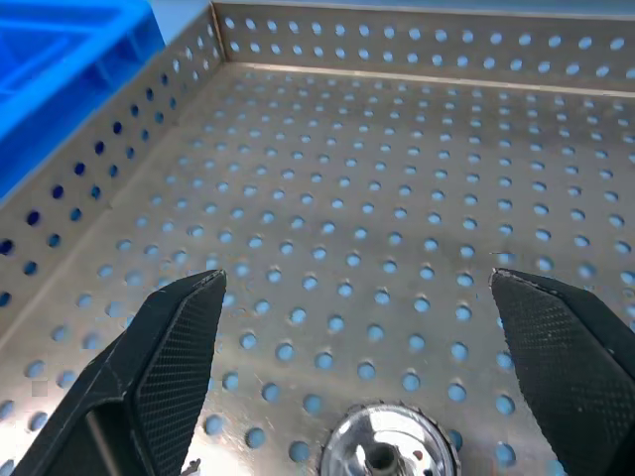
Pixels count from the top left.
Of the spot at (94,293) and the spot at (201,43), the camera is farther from the spot at (201,43).
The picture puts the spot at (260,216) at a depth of 24 cm.
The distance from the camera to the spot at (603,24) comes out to 26 cm.
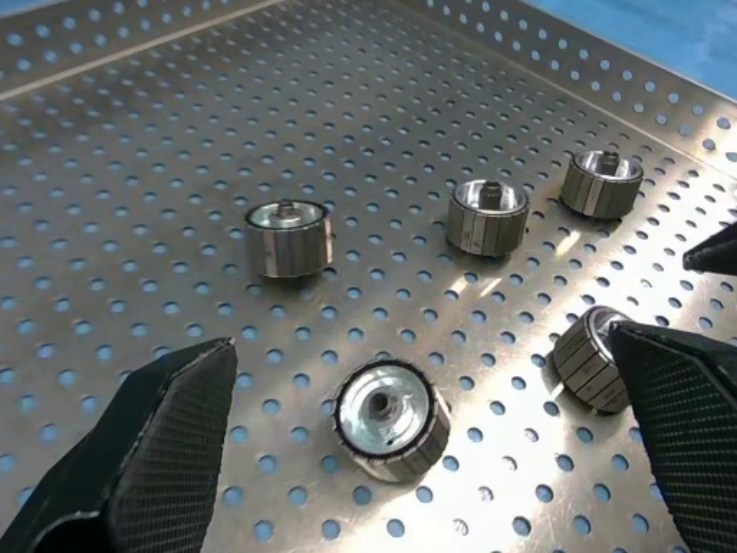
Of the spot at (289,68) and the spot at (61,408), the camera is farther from the spot at (289,68).
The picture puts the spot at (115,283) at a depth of 24 cm.
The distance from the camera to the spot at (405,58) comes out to 37 cm.
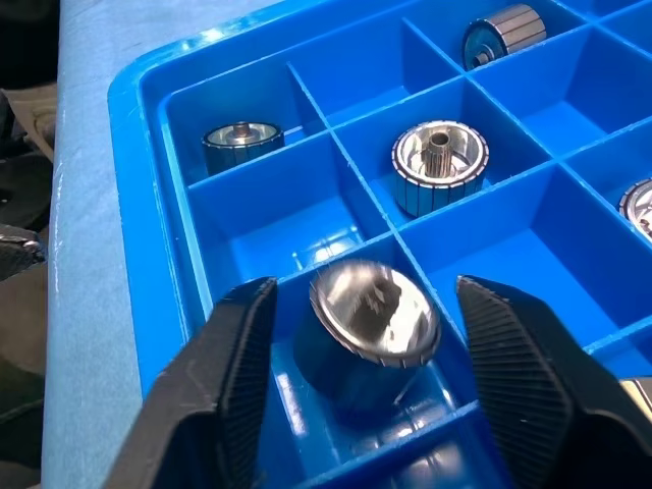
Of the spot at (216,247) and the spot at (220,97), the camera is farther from the spot at (220,97).
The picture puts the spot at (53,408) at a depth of 14 cm.
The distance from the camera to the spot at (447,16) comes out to 18 cm.
